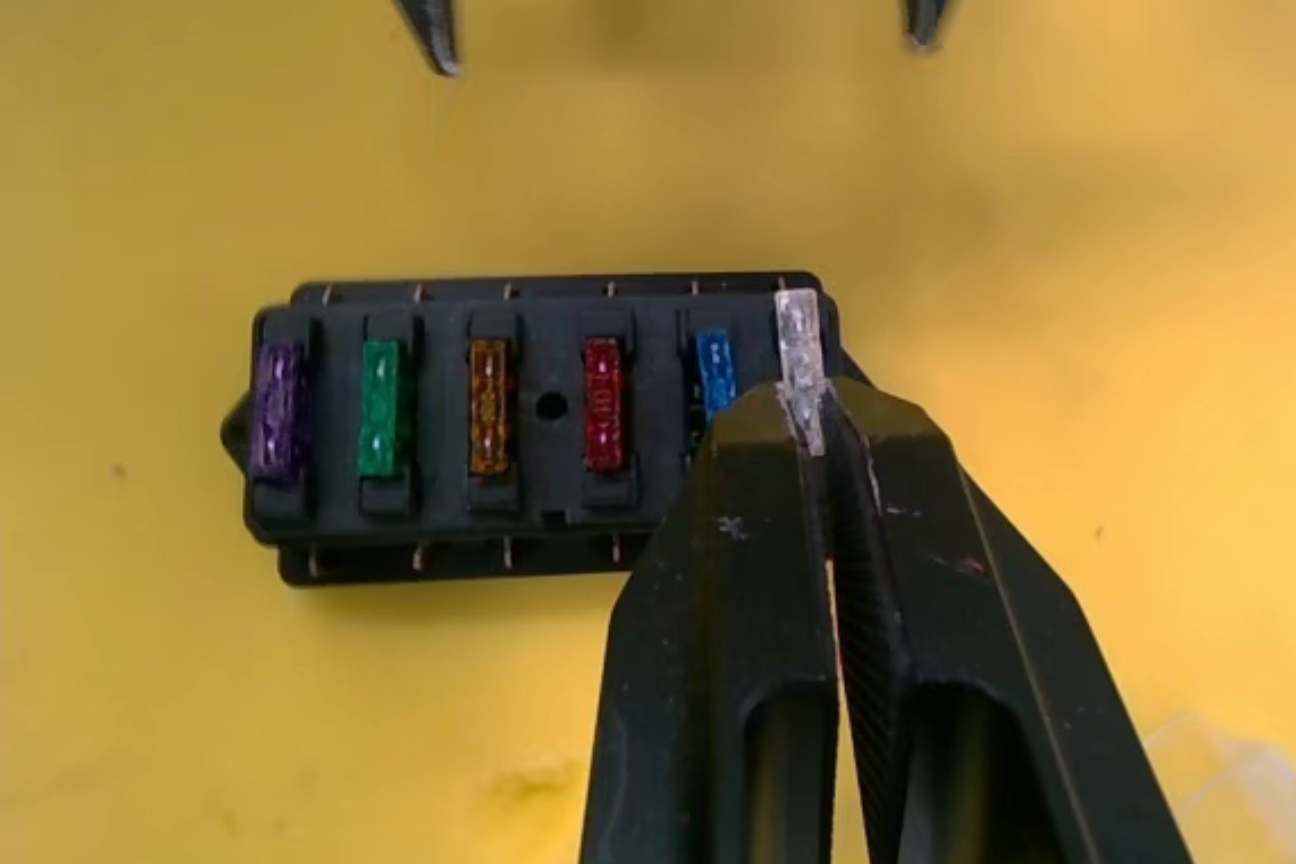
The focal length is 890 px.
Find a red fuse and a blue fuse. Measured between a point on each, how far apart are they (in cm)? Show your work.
Red fuse: pixel (602, 352), depth ≈ 14.0 cm
Blue fuse: pixel (713, 345), depth ≈ 14.1 cm
Gap in the image plane ≈ 1.7 cm
Depth gap = 14.1 - 14.0 = 0.1 cm
Straight-line distance = √(gap in the image plane² + depth gap²) = √(1.7² + 0.1²) = 1.7 cm
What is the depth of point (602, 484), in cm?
13.6
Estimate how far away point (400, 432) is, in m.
0.134
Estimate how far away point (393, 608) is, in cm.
14.3
